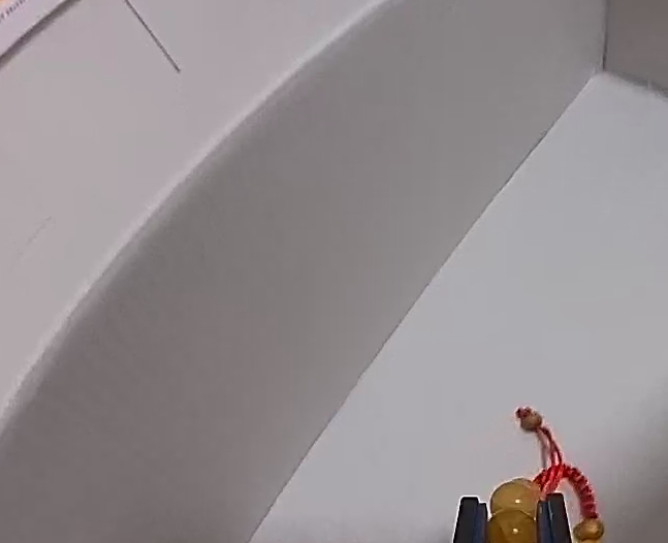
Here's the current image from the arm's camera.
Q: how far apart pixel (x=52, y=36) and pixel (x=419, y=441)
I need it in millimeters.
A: about 292 mm
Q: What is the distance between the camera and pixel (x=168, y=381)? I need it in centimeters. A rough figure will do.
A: about 15 cm
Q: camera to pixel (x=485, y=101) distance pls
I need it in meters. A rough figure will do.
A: about 0.23 m
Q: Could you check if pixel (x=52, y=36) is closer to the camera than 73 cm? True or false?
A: true
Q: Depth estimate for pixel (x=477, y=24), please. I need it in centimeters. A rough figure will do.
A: about 20 cm
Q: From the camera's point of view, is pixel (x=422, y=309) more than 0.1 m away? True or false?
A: true
